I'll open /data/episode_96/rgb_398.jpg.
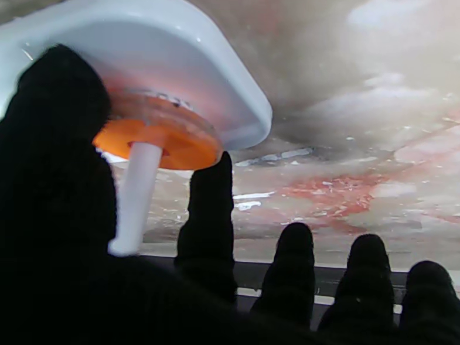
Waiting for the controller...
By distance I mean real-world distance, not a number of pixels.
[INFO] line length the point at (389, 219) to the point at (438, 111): 0.184 metres
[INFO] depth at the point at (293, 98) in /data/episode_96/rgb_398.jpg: 0.119 metres
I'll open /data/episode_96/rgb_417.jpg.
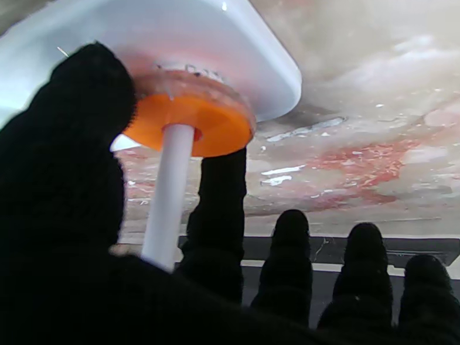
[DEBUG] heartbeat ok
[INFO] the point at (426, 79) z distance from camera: 0.122 metres
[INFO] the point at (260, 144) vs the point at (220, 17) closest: the point at (220, 17)
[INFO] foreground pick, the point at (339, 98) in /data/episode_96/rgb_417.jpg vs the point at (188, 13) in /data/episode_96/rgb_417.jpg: the point at (188, 13) in /data/episode_96/rgb_417.jpg
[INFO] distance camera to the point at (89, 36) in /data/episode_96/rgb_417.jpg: 0.094 metres
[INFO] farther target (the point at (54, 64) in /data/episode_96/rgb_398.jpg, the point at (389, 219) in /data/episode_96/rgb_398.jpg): the point at (389, 219) in /data/episode_96/rgb_398.jpg
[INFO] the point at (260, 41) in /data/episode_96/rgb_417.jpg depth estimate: 0.095 metres
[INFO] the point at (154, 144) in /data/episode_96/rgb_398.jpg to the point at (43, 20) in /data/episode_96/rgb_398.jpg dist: 0.048 metres
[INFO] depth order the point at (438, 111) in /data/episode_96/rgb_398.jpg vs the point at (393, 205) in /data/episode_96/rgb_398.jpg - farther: the point at (393, 205) in /data/episode_96/rgb_398.jpg
